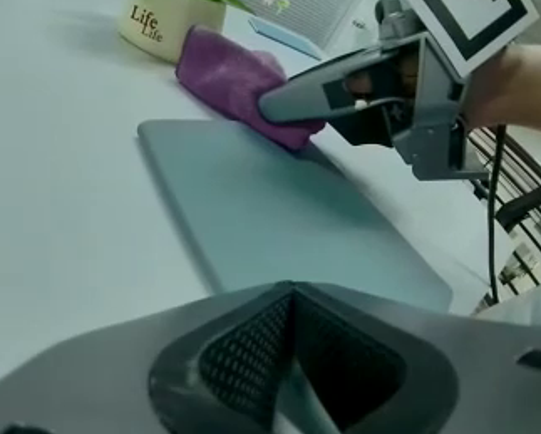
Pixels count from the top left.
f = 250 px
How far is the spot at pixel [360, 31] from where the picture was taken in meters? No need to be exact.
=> 1.55 meters
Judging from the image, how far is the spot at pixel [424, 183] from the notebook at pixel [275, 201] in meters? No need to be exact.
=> 0.29 meters
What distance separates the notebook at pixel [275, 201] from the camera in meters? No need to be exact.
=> 0.16 meters
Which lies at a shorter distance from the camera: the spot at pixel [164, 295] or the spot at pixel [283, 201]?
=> the spot at pixel [164, 295]
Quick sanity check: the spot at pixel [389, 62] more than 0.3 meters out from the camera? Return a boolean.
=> false
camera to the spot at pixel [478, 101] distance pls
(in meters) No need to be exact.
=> 0.13 meters
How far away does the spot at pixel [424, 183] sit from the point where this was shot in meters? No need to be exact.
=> 0.34 meters
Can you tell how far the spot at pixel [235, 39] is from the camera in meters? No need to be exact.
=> 0.41 meters
